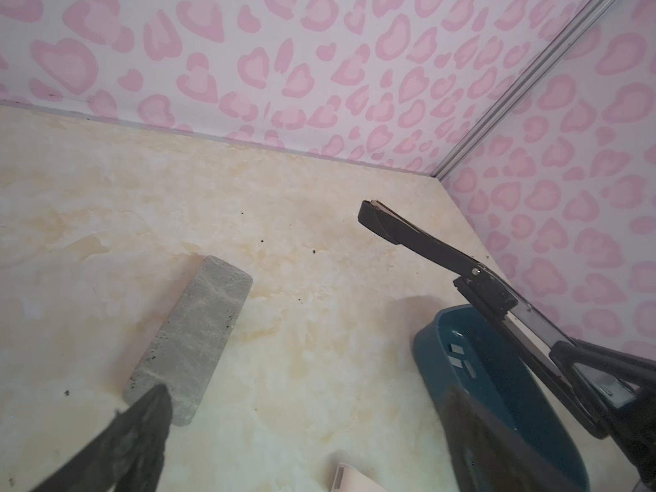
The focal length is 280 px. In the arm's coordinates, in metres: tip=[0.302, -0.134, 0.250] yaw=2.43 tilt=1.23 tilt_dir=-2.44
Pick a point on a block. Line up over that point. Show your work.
Block: pixel (181, 357)
Spot straight below the gripper: (190, 470)
Error right in the picture ≈ -0.033 m
Error up in the picture ≈ 0.078 m
Picture right, in the arm's axes = (cos(yaw), sin(yaw)) = (cos(2.43), sin(2.43)) = (-0.757, 0.653)
Picture up, in the arm's axes = (-sin(yaw), cos(yaw)) = (-0.653, -0.757)
Move = error right · picture right + error up · picture up = -0.033 · (-0.757, 0.653) + 0.078 · (-0.653, -0.757) = (-0.026, -0.081) m
Goal = tip + move = (0.302, -0.134) + (-0.026, -0.081) = (0.276, -0.215) m
Distance to move = √((-0.026)² + (-0.081)²) = 0.085 m
Lined up before moving (within 0.02 m)? 0.085 ≥ 0.02, so no
